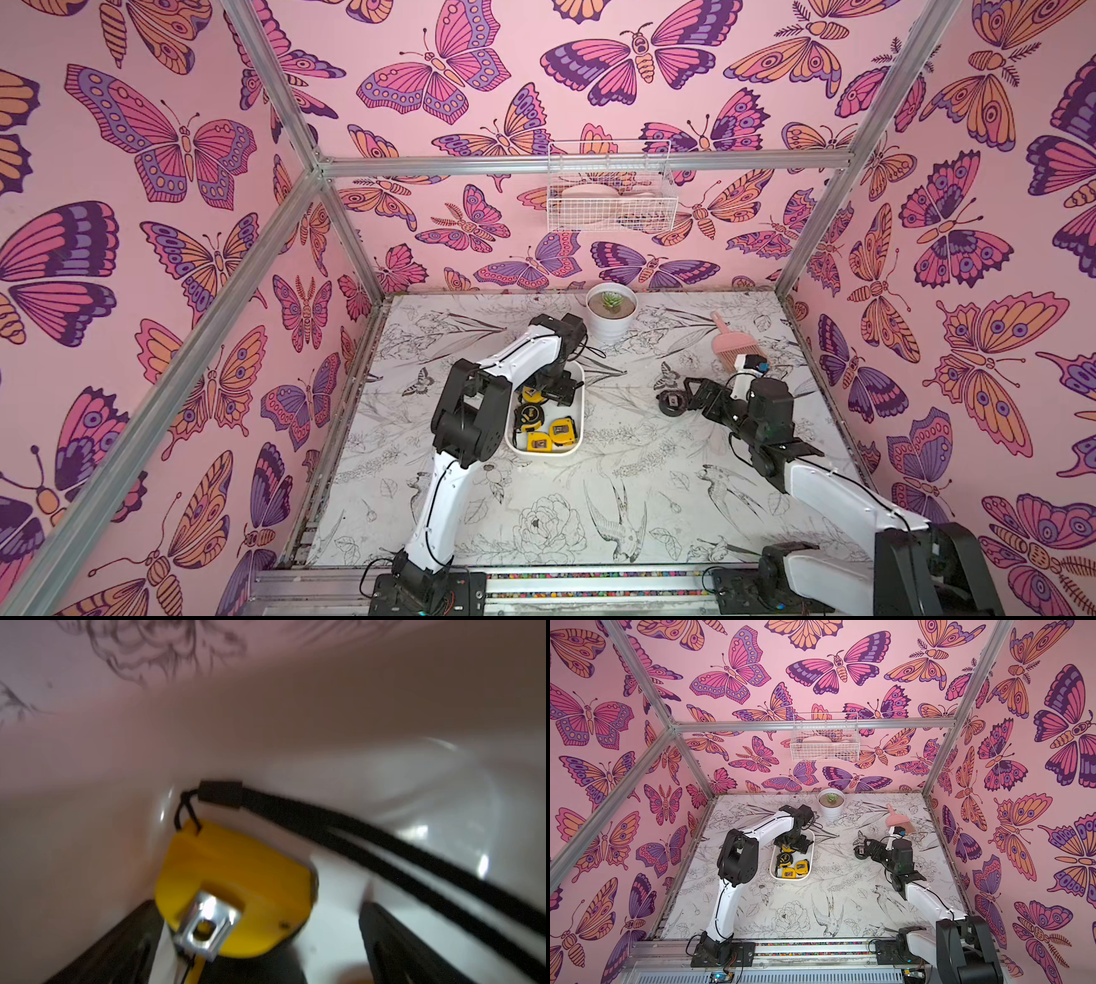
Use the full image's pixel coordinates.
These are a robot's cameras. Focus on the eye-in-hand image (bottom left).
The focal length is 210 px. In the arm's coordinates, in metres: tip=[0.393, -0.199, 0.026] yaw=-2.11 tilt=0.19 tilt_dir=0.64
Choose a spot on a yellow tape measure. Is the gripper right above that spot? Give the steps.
Yellow tape measure: at (232, 883)
Where the gripper would land: (265, 911)
Offset right in the image ≈ -0.009 m
Offset up in the image ≈ 0.028 m
Image right, in the arm's axes = (cos(yaw), sin(yaw)) = (cos(-2.11), sin(-2.11)) = (-0.513, -0.858)
Image up, in the arm's axes = (-sin(yaw), cos(yaw)) = (0.858, -0.513)
Move = offset right × image right + offset up × image up = -0.009 × (-0.513, -0.858) + 0.028 × (0.858, -0.513) = (0.029, -0.007) m
Goal = tip + move = (0.393, -0.199) + (0.029, -0.007) = (0.422, -0.206) m
Length of the move = √(0.029² + (-0.007)²) = 0.030 m
Lined up (within 0.02 m)? 0.030 ≥ 0.02, so no
